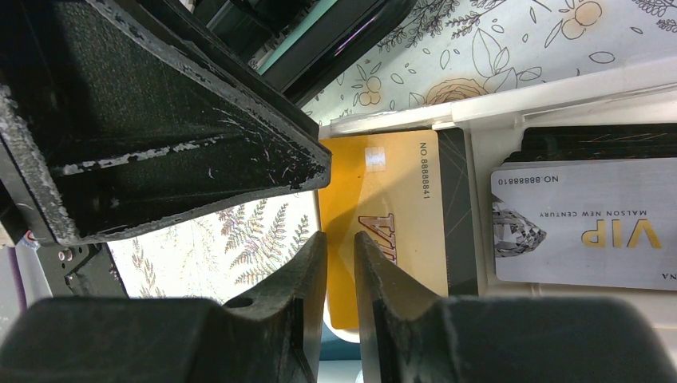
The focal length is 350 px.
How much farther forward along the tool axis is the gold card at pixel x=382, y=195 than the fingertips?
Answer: 0.015 m
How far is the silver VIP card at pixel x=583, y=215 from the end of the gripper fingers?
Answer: 0.108 m
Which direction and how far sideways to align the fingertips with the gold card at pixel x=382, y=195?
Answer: 0.018 m to the right
